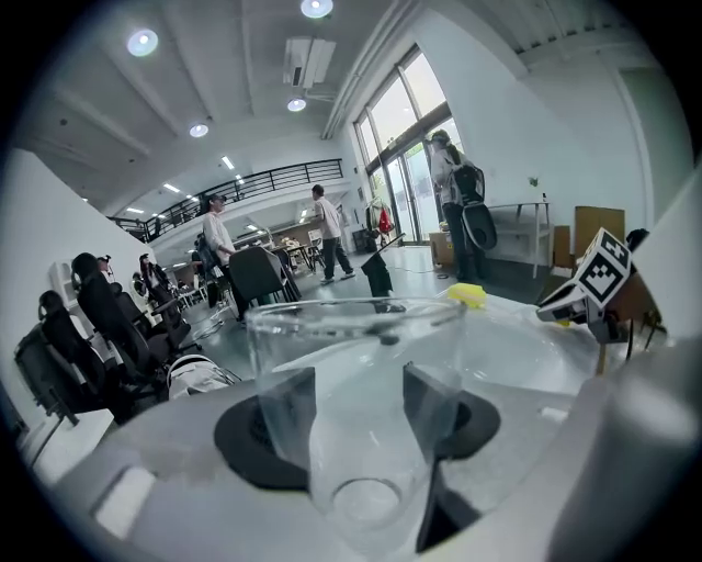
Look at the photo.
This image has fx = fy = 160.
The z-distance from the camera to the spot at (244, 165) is 4.38 m.
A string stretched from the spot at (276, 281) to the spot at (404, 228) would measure 3.79 m.
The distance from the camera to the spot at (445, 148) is 1.16 m.
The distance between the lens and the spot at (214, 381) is 0.53 m.
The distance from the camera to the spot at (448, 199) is 1.35 m.
